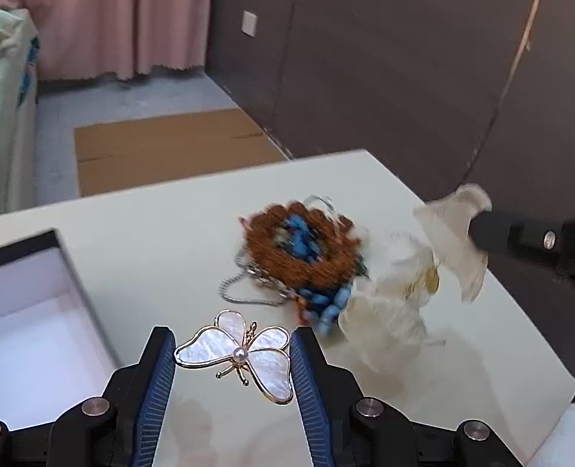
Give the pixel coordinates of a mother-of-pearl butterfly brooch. [243, 357]
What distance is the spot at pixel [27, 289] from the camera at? About 19.0 centimetres from the camera.
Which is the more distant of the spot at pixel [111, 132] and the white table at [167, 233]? The spot at pixel [111, 132] is farther.
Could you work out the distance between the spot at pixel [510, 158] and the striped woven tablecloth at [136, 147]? No striped woven tablecloth in view, so I can't say.
